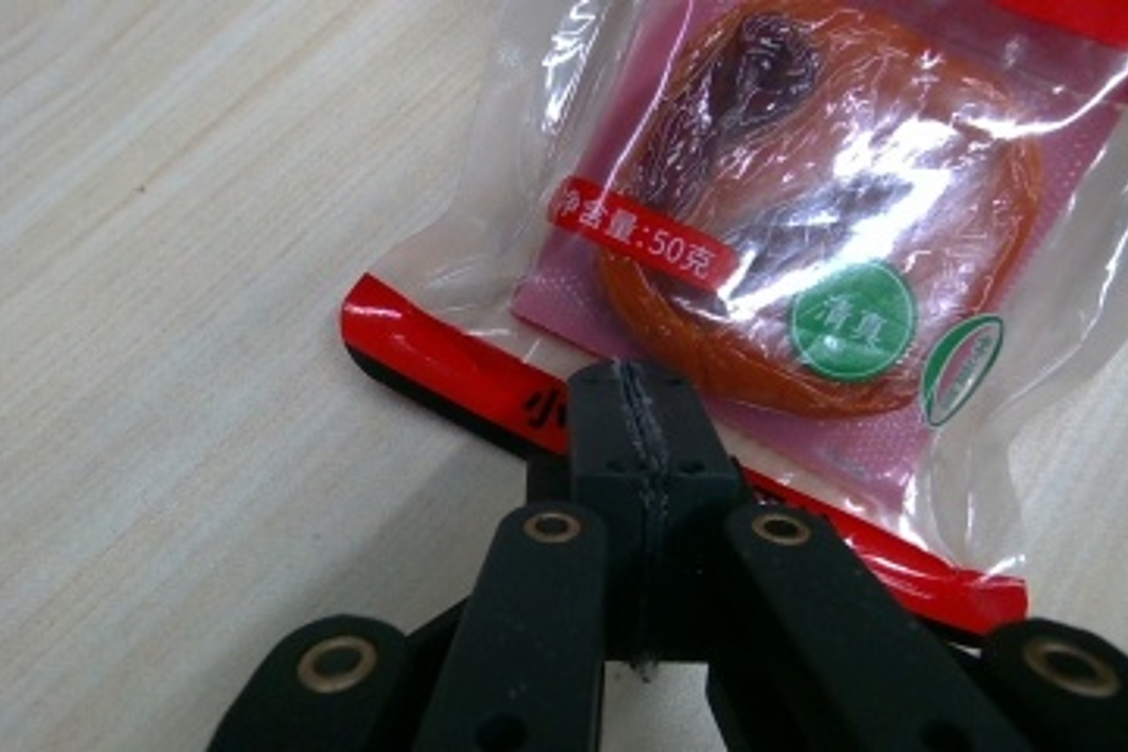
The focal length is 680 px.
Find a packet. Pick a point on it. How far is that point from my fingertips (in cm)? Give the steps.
Where the fingertips would meet: at (625, 415), depth ≈ 11.2 cm
Packet: at (819, 198), depth ≈ 8.0 cm
Forward = object depth - fingertip depth = 8.0 - 11.2 = -3.2 cm
Right of the fingertips ≈ 2.0 cm
Down from the fingertips ≈ -2.7 cm
Distance = √(forward² + right² + down²) = √((-3.2)² + 2.0² + (-2.7)²) = 4.6 cm
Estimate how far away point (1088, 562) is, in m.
0.116
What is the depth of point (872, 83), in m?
0.085
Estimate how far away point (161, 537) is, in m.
0.106
